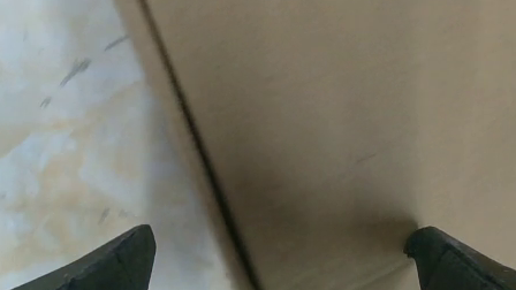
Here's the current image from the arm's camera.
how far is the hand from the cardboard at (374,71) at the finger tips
6.0 centimeters
